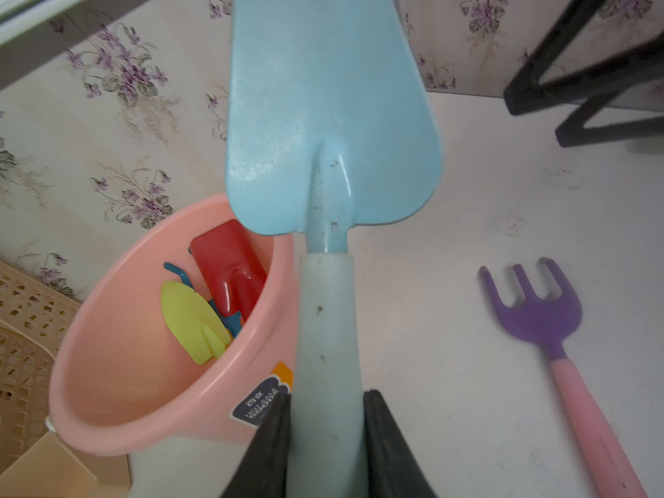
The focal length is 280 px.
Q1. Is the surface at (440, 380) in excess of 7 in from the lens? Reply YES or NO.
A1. YES

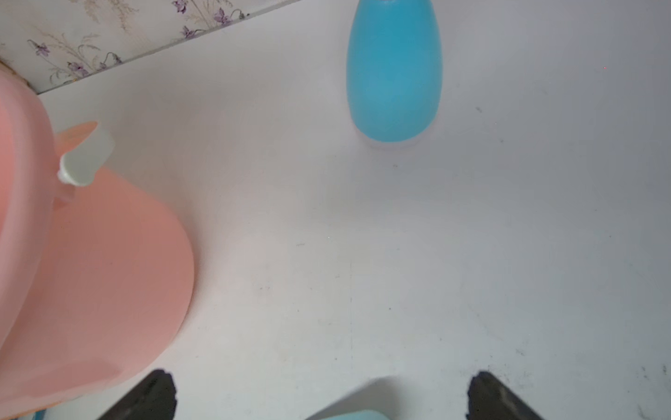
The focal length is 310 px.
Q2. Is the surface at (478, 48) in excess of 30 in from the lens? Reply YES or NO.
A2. NO

